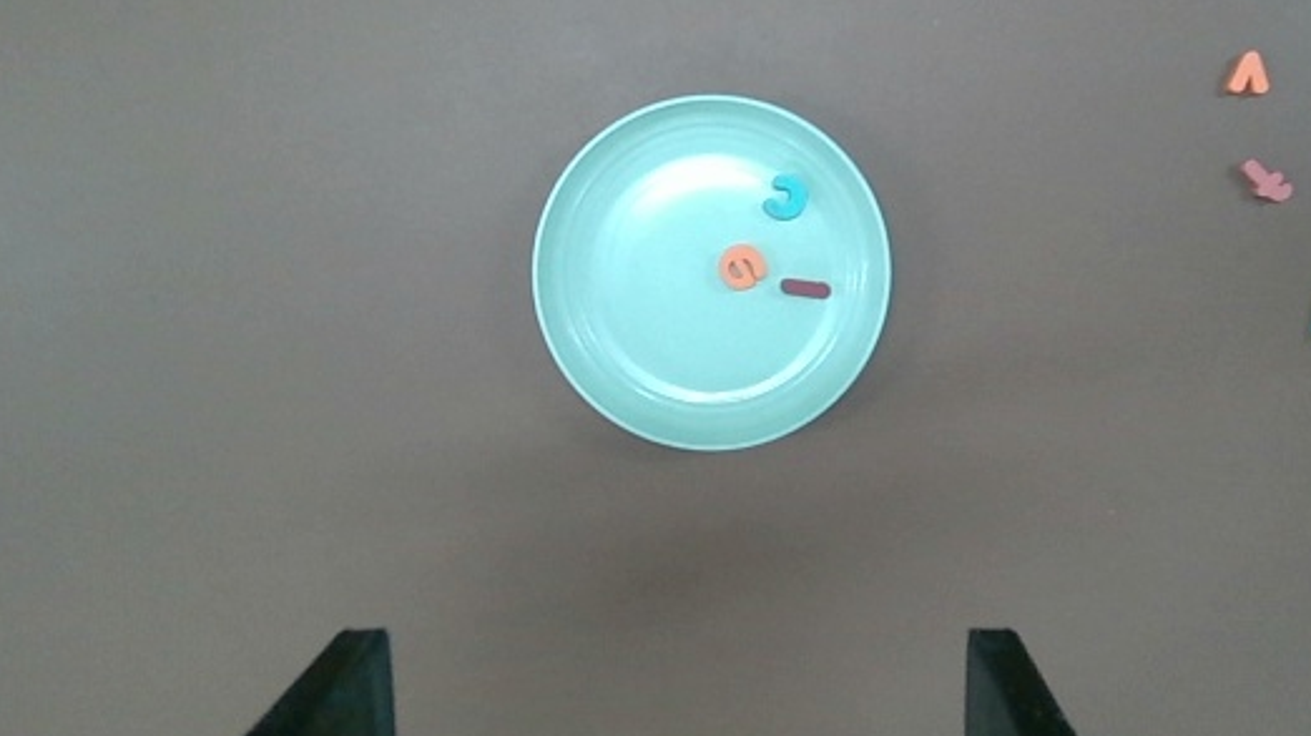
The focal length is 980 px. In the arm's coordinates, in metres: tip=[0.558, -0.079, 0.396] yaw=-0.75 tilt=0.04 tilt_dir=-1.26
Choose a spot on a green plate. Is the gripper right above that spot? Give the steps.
Green plate: at (694, 360)
Spot straight below the gripper: (701, 317)
Gap right in the picture: about -0.004 m
Gap up in the picture: about -0.025 m
Picture right, in the arm's axes = (cos(yaw), sin(yaw)) = (cos(-0.75), sin(-0.75)) = (0.732, -0.682)
Picture up, in the arm's axes = (-sin(yaw), cos(yaw)) = (0.682, 0.732)
Move = gap right * picture right + gap up * picture up = -0.004 * (0.732, -0.682) + (-0.025) * (0.682, 0.732) = (-0.020, -0.016) m
Target = tip + move = (0.558, -0.079) + (-0.020, -0.016) = (0.538, -0.095) m
Length of the move = sqrt((-0.020)^2 + (-0.016)^2) = 0.026 m
Lined up (within 0.02 m)? 0.026 >= 0.02, so no
